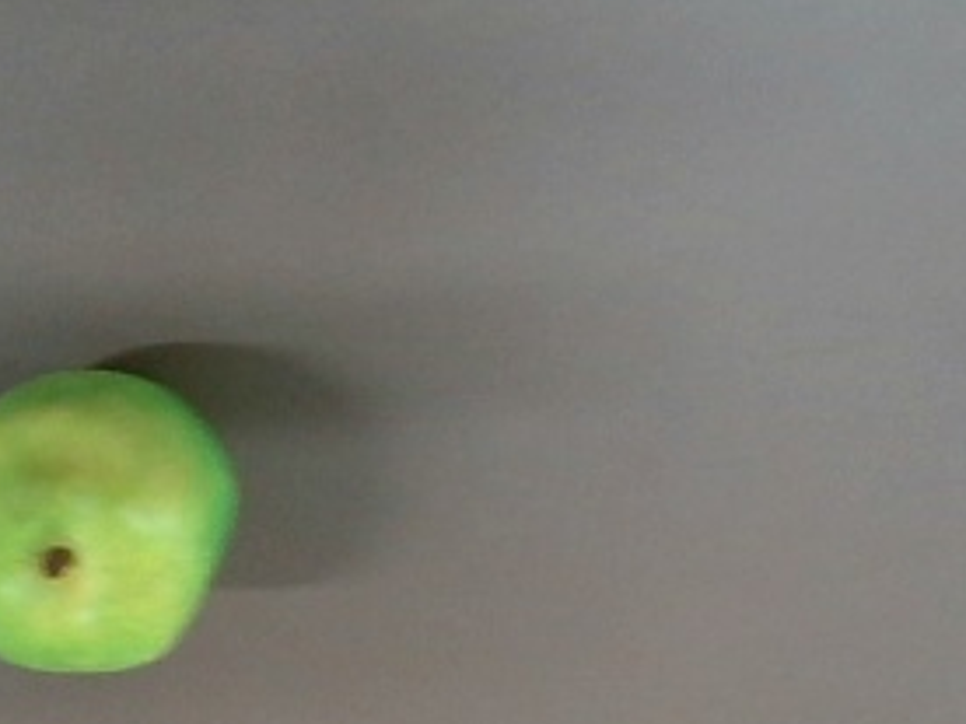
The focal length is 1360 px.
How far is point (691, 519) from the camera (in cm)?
40.2
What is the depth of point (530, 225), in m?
0.37
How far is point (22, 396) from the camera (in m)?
0.36
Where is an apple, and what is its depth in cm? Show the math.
Pixel: (78, 519)
Edge pixels: (12, 662), (144, 380)
Size in the image = √((144 − 12)² + (662 − 380)²) = 311 px
Actual size ≈ 8.3 cm
Distance = focal length × actual size ÷ size in the image = 1360 × 8.3 ÷ 311 = 36.3 cm
